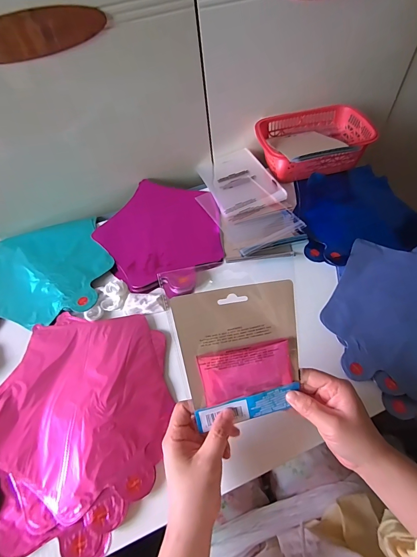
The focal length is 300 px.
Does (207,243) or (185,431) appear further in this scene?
(207,243)

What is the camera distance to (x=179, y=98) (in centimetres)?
65.6

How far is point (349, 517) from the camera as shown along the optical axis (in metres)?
0.41

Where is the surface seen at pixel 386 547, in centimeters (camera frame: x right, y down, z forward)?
(19.2, 28.8, 32.2)

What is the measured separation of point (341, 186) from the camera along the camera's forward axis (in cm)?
60.0

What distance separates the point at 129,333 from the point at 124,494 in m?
0.19

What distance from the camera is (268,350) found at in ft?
0.96

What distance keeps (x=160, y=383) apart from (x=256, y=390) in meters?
0.15

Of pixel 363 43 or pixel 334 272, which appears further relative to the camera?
pixel 363 43

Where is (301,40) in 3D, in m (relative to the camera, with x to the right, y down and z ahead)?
(0.197, -0.500, 0.608)

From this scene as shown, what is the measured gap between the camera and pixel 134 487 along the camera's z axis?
1.167 ft

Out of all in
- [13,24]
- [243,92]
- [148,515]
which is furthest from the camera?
[243,92]

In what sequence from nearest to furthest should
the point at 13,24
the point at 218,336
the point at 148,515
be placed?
the point at 218,336
the point at 148,515
the point at 13,24

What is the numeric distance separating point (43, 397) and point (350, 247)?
1.654 ft

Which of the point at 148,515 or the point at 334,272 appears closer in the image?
the point at 148,515

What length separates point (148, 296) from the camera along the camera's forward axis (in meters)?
0.48

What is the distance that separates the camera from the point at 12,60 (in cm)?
42.3

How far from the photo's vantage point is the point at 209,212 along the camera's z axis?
56.2 cm

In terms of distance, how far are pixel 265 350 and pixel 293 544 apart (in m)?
0.29

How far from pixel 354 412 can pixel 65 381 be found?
14.36 inches

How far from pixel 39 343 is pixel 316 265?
17.62 inches

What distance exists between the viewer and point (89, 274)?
517 millimetres

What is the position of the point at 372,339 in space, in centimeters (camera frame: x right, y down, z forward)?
(23.3, 8.6, 41.7)
